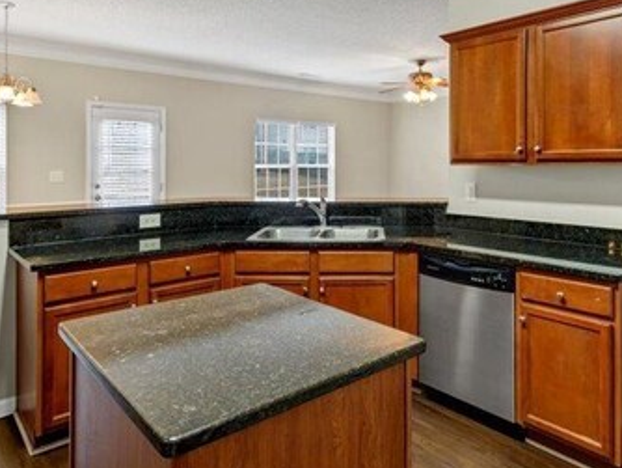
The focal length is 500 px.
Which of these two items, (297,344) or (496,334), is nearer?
(297,344)

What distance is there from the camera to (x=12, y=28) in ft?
16.9

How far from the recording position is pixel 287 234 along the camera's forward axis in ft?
11.6

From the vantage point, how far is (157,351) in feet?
4.40

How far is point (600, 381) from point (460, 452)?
75 cm

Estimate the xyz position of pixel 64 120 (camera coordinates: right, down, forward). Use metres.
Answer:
(-2.76, -1.33, 5.91)

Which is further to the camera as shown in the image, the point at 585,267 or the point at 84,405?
the point at 585,267

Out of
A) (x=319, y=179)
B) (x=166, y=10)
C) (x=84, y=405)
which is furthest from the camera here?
(x=319, y=179)

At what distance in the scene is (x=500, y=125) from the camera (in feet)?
8.79

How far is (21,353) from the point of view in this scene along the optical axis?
2.91 m

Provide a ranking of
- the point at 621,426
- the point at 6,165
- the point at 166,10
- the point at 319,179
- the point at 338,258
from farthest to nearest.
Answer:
the point at 319,179 > the point at 6,165 > the point at 166,10 > the point at 338,258 > the point at 621,426

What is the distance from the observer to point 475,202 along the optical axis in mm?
3187

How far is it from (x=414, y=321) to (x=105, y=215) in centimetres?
201

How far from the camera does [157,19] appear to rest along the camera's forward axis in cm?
467

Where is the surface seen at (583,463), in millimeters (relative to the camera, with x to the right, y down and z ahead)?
(1253, 1029, 2272)

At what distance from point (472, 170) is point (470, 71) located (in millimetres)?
685

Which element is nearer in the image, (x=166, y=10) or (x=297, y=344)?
(x=297, y=344)

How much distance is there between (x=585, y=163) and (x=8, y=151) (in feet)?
18.5

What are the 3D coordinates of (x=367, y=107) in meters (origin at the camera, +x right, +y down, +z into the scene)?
(1.05, -2.28, 8.62)

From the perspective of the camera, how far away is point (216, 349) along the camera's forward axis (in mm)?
1343

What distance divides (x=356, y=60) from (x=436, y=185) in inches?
112

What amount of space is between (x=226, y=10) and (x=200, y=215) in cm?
195

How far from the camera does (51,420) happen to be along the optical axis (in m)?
2.65
